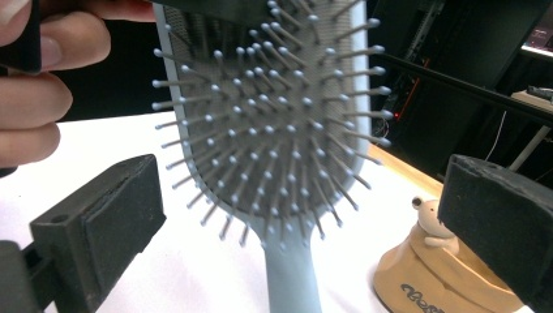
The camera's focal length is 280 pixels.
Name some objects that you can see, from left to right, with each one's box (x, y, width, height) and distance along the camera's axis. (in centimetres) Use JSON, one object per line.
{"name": "beige fabric basket", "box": [372, 224, 151, 89], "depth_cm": 20.3}
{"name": "small bear figurine", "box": [412, 197, 47, 59], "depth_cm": 18.5}

